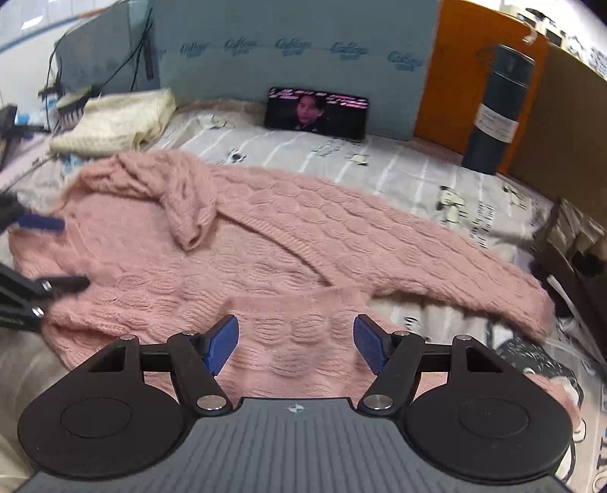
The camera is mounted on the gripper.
Prompt: Let me know the depth of the surface at 320,98.
Options: 401 mm | 761 mm
Response: 401 mm

Prompt: Let me know the depth of the surface at 304,35.
Options: 337 mm | 102 mm | 186 mm
Response: 337 mm

Prompt: Let me know the depth of the surface at 343,198.
Options: 197 mm | 276 mm | 387 mm | 542 mm
Response: 276 mm

Prompt: Let me know the depth of the surface at 246,88.
Options: 1616 mm | 213 mm | 822 mm | 419 mm
Response: 419 mm

